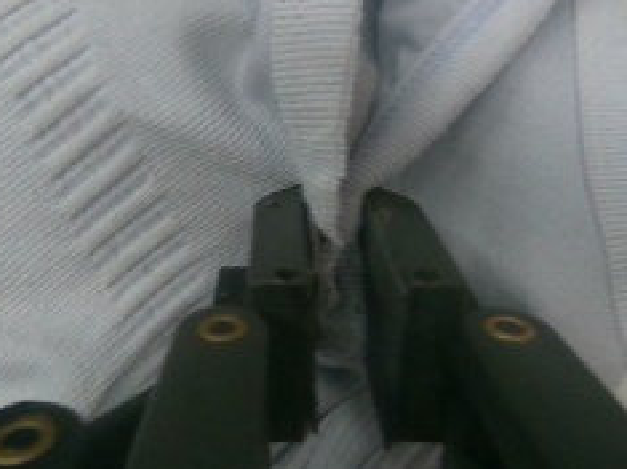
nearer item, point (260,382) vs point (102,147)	point (260,382)
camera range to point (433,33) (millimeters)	117
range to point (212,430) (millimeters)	54
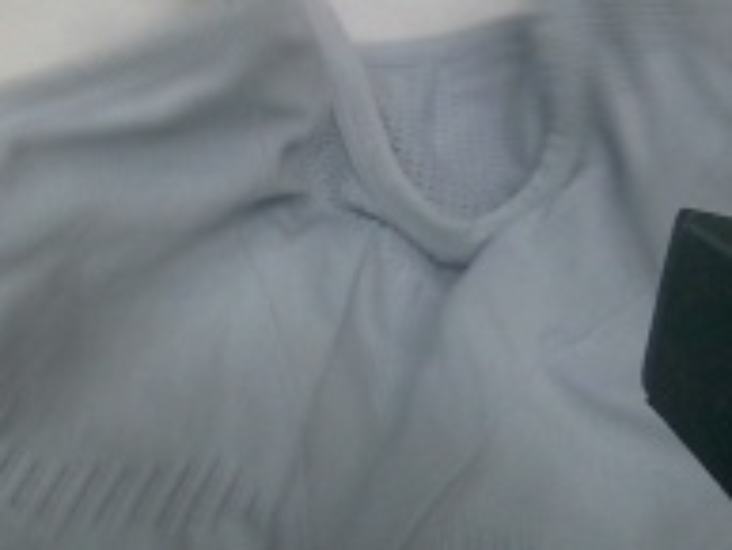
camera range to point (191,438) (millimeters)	205
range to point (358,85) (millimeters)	246
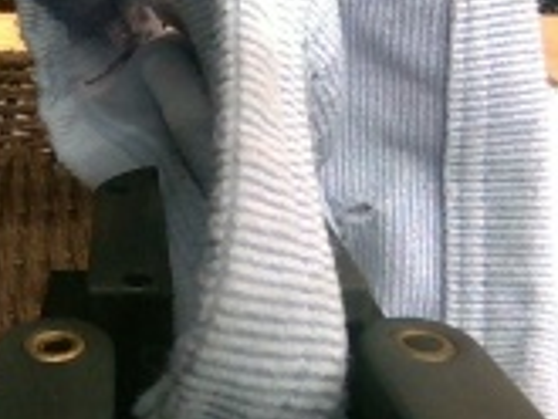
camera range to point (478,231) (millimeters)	109
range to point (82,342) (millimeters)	72
